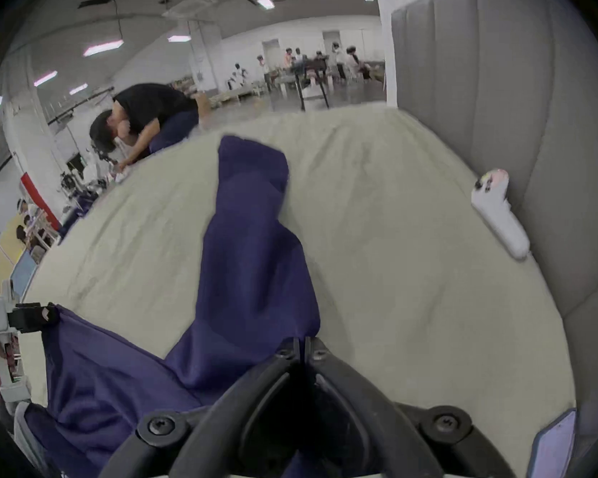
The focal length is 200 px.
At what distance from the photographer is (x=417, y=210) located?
0.736ft

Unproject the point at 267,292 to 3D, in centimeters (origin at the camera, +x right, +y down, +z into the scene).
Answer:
(-2.4, 4.0, 14.9)

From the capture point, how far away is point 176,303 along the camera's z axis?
0.196m

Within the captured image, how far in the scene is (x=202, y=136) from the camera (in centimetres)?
71.8

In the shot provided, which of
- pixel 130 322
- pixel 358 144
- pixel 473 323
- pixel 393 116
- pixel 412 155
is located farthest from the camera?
pixel 393 116

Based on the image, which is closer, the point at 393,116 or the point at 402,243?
the point at 402,243

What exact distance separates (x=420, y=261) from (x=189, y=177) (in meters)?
0.474

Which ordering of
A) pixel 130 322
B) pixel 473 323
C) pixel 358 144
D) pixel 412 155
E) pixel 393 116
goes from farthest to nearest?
pixel 393 116 > pixel 358 144 > pixel 412 155 > pixel 130 322 > pixel 473 323

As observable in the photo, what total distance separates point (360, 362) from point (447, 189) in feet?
0.866

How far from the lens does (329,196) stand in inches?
10.52

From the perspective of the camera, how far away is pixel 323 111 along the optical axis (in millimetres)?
625

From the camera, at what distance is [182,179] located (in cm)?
41.9

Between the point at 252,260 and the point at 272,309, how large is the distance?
46mm

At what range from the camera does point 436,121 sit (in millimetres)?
369

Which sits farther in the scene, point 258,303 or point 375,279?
point 375,279

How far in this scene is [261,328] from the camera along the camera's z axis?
13.2 cm

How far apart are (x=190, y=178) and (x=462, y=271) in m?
0.511

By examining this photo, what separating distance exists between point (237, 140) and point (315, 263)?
1.013 feet

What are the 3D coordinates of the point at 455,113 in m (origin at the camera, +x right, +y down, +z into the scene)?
(0.312, -0.261, 0.283)

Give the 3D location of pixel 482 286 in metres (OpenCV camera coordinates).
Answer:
(0.181, 0.043, 0.143)

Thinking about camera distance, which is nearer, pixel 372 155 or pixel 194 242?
pixel 194 242

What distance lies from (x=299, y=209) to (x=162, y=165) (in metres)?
0.616

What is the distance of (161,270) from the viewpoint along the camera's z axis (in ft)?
0.769
